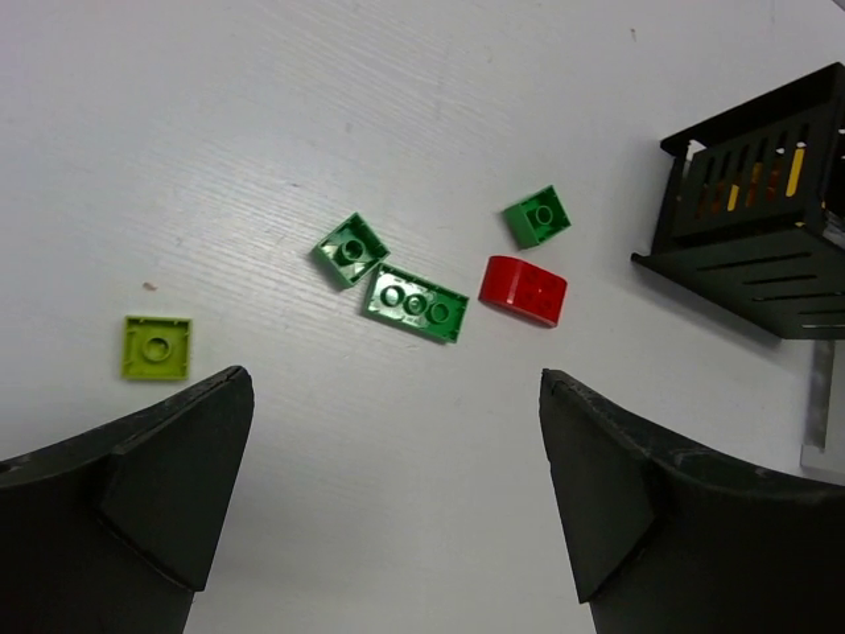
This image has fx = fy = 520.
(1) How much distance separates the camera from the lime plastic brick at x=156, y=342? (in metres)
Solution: It's 0.270 metres away.
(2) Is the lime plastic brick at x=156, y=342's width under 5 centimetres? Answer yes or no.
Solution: yes
